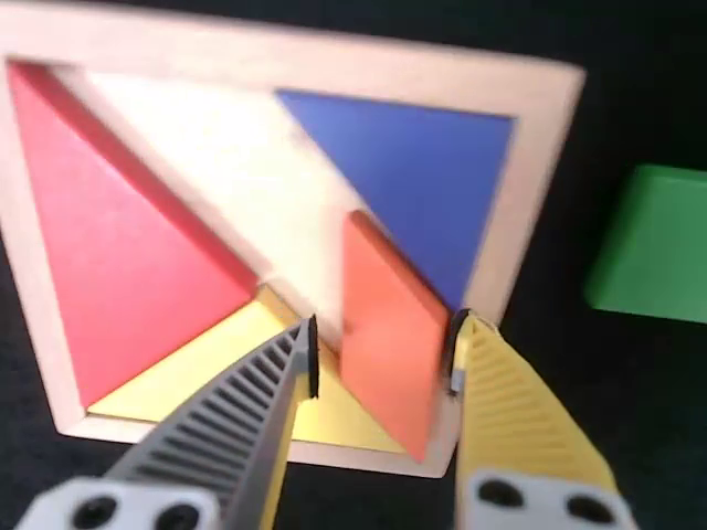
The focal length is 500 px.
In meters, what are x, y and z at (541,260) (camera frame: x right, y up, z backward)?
(0.047, 0.000, -0.119)

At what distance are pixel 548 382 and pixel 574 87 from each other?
0.081m

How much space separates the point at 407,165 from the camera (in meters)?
0.105

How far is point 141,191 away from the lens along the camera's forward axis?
0.108 metres

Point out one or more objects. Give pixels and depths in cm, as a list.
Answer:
- red triangle (111, 254): 11.6 cm
- square wooden tray (544, 165): 10.1 cm
- orange parallelogram (386, 331): 12.2 cm
- yellow triangle (197, 362): 13.4 cm
- green square (651, 243): 10.8 cm
- blue triangle (424, 165): 10.5 cm

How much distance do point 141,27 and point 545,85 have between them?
0.074 meters

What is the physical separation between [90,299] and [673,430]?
0.532 feet

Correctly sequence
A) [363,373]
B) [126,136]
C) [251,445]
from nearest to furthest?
[251,445]
[126,136]
[363,373]

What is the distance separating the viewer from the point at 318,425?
0.475ft

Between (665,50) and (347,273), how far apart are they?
3.03 inches

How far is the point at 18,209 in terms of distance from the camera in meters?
0.112

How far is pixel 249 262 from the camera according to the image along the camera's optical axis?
12.3cm

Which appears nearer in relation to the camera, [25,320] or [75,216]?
[75,216]

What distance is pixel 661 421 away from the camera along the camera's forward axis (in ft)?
0.466

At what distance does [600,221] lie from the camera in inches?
4.45

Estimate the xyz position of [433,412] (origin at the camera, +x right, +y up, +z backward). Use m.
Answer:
(0.025, -0.042, -0.136)

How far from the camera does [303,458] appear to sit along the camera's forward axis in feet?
0.502

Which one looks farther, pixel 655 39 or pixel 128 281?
pixel 128 281
